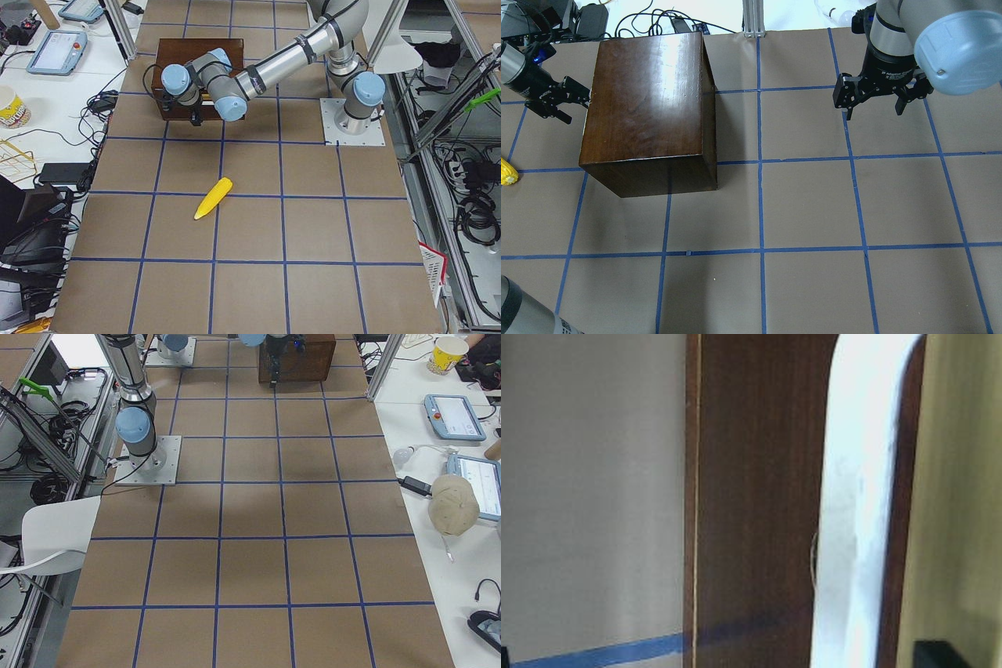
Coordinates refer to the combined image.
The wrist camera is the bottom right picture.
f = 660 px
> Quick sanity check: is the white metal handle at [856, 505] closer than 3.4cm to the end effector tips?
no
